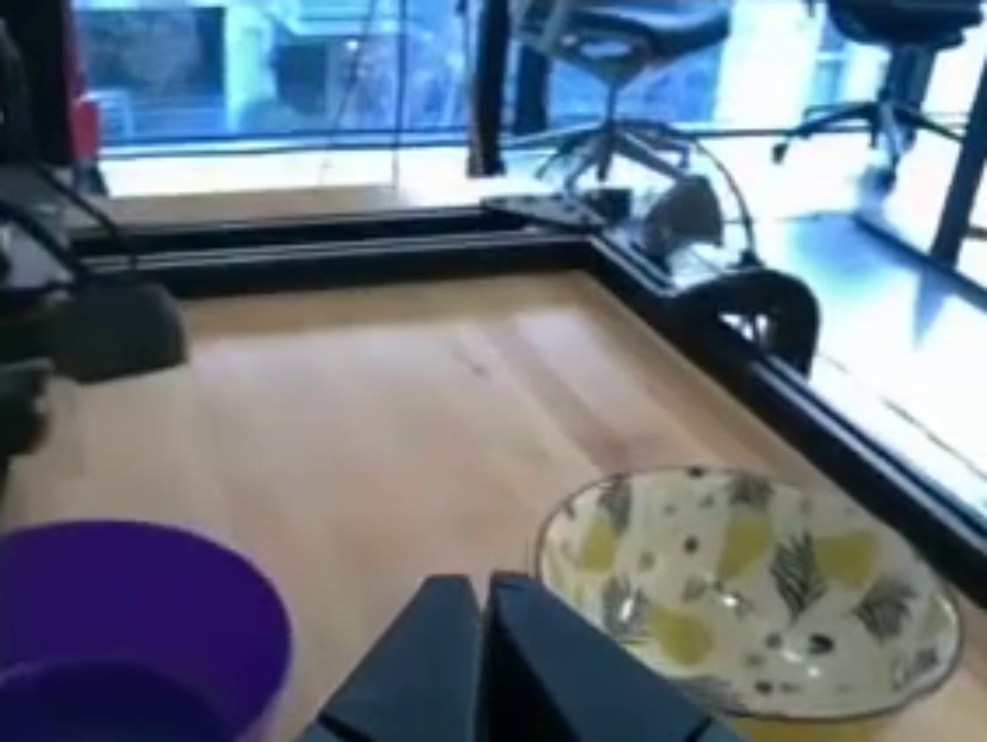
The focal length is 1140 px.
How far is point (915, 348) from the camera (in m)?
2.743
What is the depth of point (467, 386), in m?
0.550
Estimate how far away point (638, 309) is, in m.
0.635
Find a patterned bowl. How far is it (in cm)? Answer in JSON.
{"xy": [761, 593], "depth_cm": 37.9}
